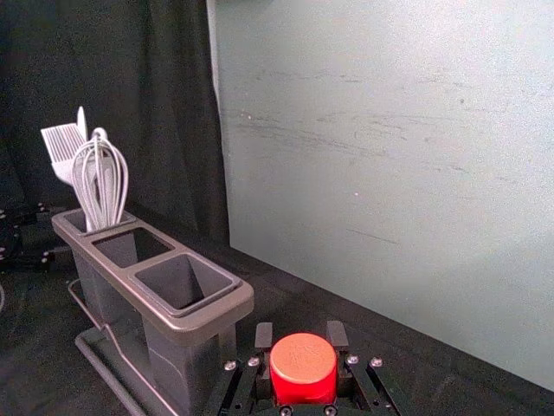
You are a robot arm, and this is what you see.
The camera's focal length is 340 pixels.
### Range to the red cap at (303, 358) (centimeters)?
Around 13.3 centimeters.

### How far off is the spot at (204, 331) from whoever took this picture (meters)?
Around 0.195 meters.

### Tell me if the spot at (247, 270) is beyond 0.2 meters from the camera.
Yes.

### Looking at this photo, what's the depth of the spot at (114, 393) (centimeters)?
Around 33.0 centimeters.

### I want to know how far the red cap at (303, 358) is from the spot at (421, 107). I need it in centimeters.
Around 60.5 centimeters.

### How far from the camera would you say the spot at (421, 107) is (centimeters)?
Around 62.3 centimeters.

